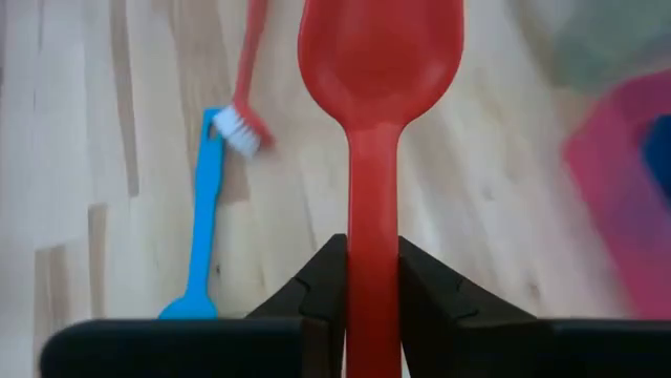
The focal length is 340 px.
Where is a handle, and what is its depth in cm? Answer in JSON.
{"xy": [373, 340], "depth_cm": 8.3}
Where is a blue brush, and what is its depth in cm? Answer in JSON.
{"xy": [192, 306], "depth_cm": 25.0}
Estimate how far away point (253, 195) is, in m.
0.29
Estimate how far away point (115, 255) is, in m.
0.29
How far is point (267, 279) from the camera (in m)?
0.27
